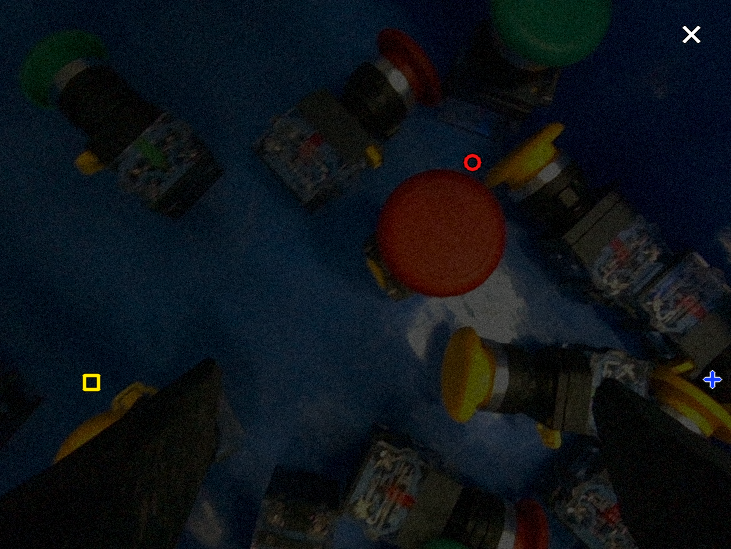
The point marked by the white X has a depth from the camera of 12.9 centimeters.
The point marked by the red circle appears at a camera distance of 20.7 centimeters.
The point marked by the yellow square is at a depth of 19.8 centimeters.
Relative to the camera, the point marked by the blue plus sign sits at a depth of 18.2 centimeters.
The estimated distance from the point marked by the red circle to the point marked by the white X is 9.1 centimeters.
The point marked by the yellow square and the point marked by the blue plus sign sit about 26.0 centimeters from each other.
